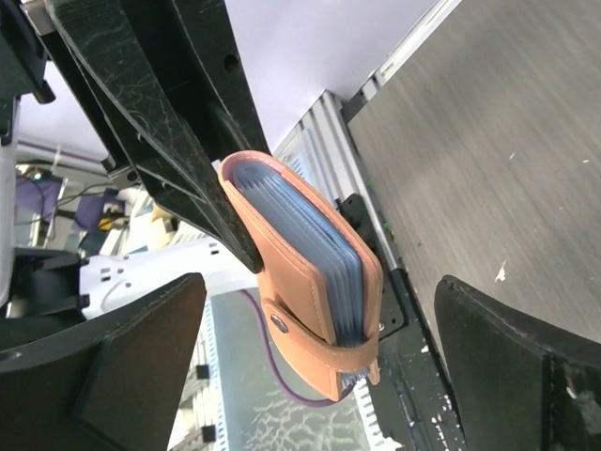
Estimate the distance between the camera and the spot at <583, 115>. Reply in plain English. -> Looking through the camera, the spot at <583, 115> is about 13.8 inches away.
Determine whether the spot at <34, 407> or the spot at <95, 105> is closer to the camera. Reply in plain English. -> Comparing the spot at <34, 407> with the spot at <95, 105>, the nearer to the camera is the spot at <34, 407>.
Give me the range from the camera to the spot at <356, 347>. Reply in plain English. -> The distance between the lens and the spot at <356, 347> is 6.1 inches.
